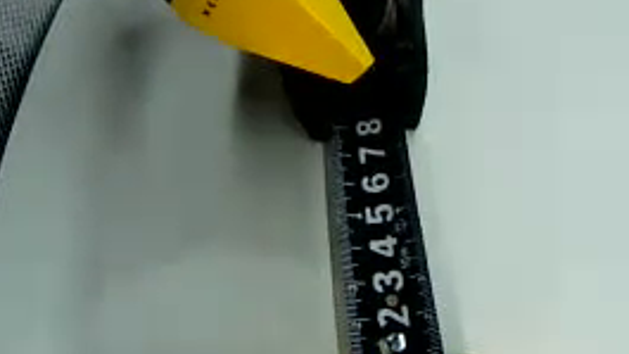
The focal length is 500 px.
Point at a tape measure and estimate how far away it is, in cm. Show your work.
Pixel: (383, 288)
Edges: (336, 266), (423, 251)
Span in the image = √((423 − 336)² + (266 − 251)²) = 88 px
True span ≈ 2.3 cm
Depth = focal length × true span / span in the image = 500 × 2.3 / 88 = 13.1 cm
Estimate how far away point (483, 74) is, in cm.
17.8
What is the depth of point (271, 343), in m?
0.13
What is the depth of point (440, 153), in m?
0.16
